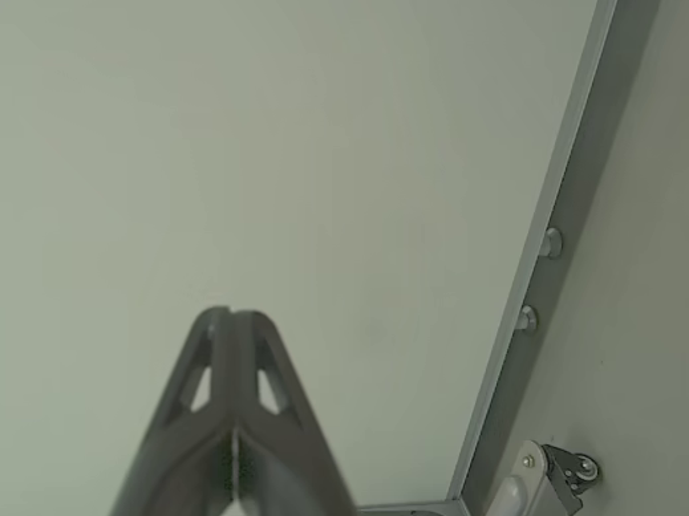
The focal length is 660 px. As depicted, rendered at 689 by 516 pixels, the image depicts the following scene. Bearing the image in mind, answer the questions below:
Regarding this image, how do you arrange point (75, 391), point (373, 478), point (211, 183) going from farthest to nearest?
1. point (373, 478)
2. point (75, 391)
3. point (211, 183)

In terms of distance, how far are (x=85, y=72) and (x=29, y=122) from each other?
0.072m

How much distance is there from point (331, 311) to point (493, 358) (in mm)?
231

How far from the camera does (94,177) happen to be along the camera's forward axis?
61.2 cm

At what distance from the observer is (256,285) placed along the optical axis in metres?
0.722

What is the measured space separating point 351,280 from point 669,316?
30.8cm

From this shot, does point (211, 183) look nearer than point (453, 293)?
Yes

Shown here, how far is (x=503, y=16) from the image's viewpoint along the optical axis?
646mm

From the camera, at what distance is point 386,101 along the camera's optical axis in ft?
2.152

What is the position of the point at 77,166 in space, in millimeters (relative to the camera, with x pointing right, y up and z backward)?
(-258, 90, -601)

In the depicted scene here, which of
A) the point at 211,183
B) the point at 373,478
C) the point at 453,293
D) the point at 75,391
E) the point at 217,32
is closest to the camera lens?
the point at 217,32

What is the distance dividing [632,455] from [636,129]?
33.8cm

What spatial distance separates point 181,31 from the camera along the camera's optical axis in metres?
0.572

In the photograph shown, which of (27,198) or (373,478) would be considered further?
(373,478)

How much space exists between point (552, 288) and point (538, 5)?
1.183ft

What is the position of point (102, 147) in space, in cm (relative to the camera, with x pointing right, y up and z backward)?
(-23.1, 10.7, -60.0)

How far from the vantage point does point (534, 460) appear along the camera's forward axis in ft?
2.574

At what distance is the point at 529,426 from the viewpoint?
926 millimetres

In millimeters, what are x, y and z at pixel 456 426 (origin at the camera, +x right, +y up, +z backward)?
(145, -227, -908)

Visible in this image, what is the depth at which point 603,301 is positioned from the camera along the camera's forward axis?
0.782 meters

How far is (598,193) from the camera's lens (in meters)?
0.791

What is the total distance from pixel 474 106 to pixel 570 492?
1.398 ft

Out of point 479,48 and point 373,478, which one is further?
point 373,478
